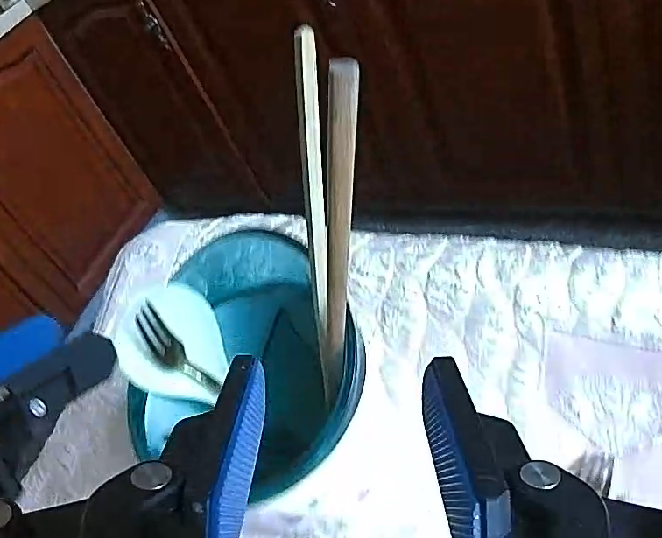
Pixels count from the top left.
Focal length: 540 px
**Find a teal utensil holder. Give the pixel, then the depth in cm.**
(233, 263), 26.1 cm

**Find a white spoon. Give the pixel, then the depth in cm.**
(189, 315), 26.3 cm

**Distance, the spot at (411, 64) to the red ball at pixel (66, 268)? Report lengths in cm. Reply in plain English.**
I can't tell, because I don't see any red ball.

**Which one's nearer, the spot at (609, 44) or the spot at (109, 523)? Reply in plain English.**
I'd say the spot at (109, 523).

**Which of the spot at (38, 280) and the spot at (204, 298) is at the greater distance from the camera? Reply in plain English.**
the spot at (38, 280)

